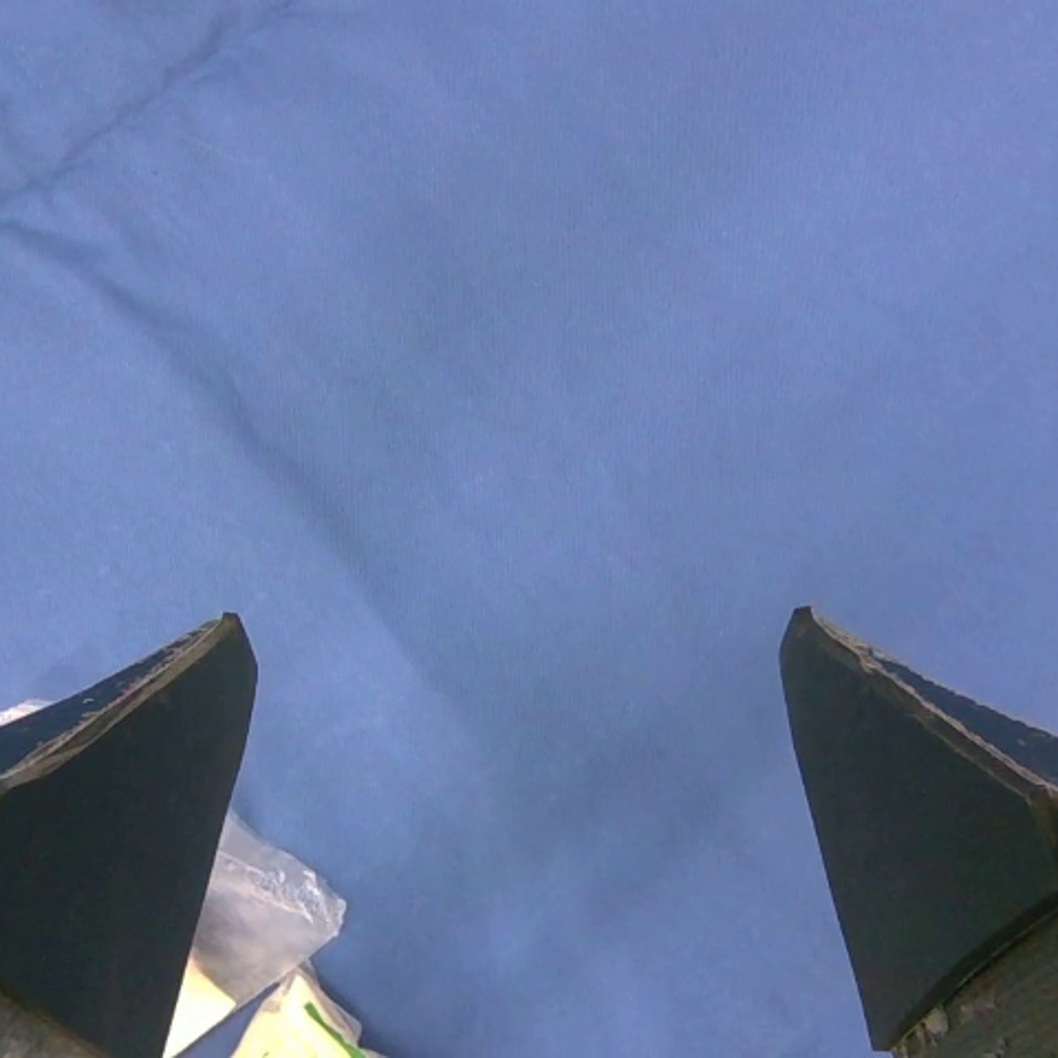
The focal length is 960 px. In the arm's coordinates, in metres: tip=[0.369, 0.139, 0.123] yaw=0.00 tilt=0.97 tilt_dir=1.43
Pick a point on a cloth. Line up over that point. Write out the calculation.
Cloth: pixel (505, 340)
Spot straight below the gripper: (441, 621)
Offset right in the image ~ 0.017 m
Offset up in the image ~ 0.078 m
Image right, in the arm's axes = (cos(yaw), sin(yaw)) = (cos(0.00), sin(0.00)) = (1.000, 0.000)
Image up, in the arm's axes = (-sin(yaw), cos(yaw)) = (0.000, 1.000)
Move = offset right * image right + offset up * image up = 0.017 * (1.000, 0.000) + 0.078 * (0.000, 1.000) = (0.017, 0.078) m
New position = tip + move = (0.369, 0.139) + (0.017, 0.078) = (0.386, 0.217) m
Distance to move = sqrt(0.017**2 + 0.078**2) = 0.080 m
Already lined up (within 0.02 m)? 0.080 >= 0.02, so no
